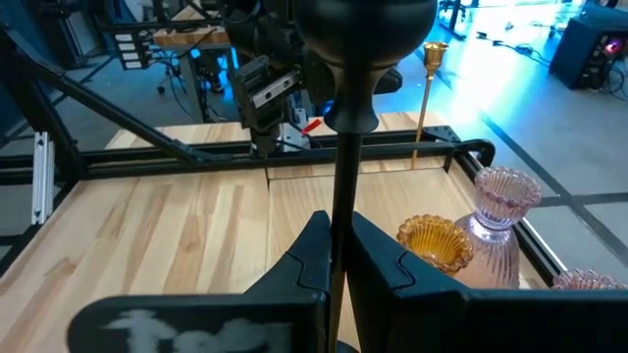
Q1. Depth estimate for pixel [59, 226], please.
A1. Looks like 50.6 cm.

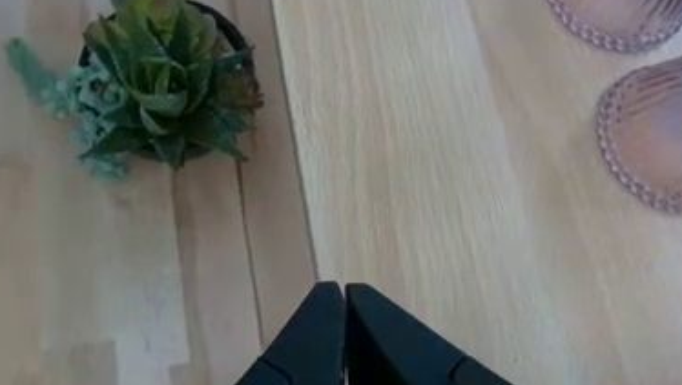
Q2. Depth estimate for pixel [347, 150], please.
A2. Looks like 24.7 cm.

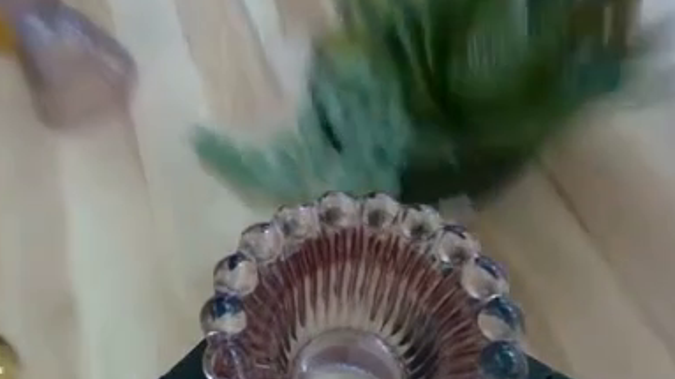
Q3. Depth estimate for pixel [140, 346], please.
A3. Looks like 24.7 cm.

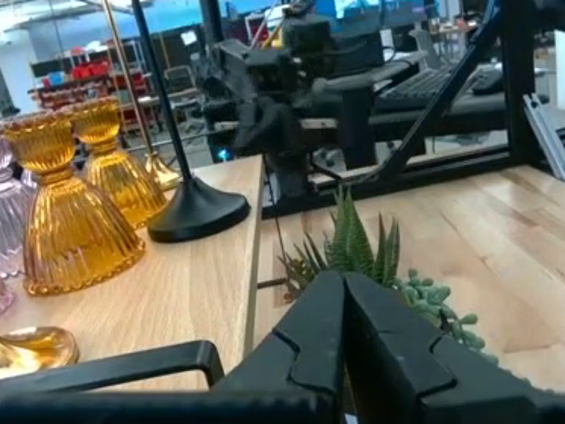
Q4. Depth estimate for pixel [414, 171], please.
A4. Looks like 64.7 cm.

